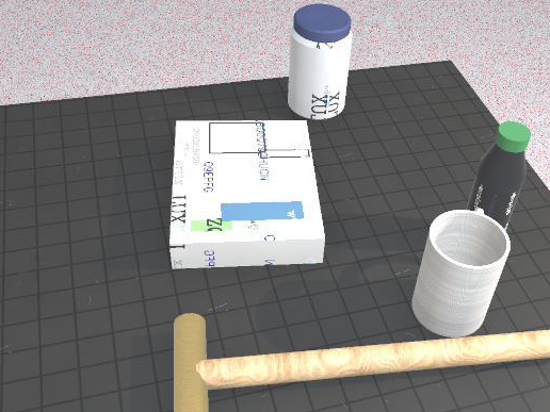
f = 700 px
Of the box at <244, 195> and the hammer at <324, 365>, nearest the camera position is the hammer.
The distance of the hammer at <324, 365> from pixel <394, 369> is about 2.4 inches.
The camera depth at the mug at <453, 284> is 23.1 inches.
By my estimate, pixel <449, 199> is 30.3 inches from the camera.
When pixel <267, 124> and the bottle at <501, 174> are compared by distance to the camera, the closer is the bottle at <501, 174>.
The distance between the lens and pixel <73, 86> is 78.2 inches.
